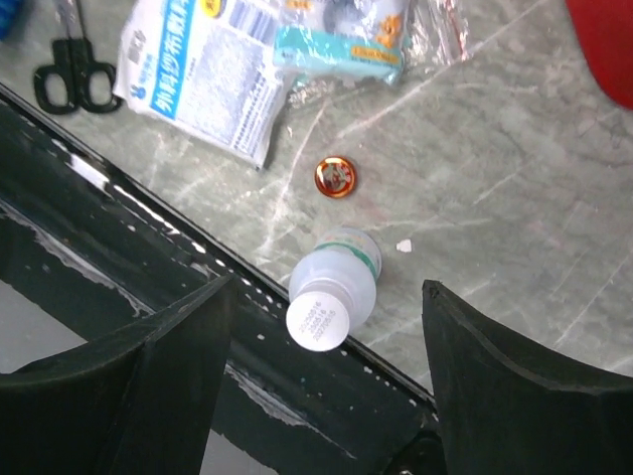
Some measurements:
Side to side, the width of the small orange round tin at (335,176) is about 1.0 inches.
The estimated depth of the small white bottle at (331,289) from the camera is 7.8 inches.
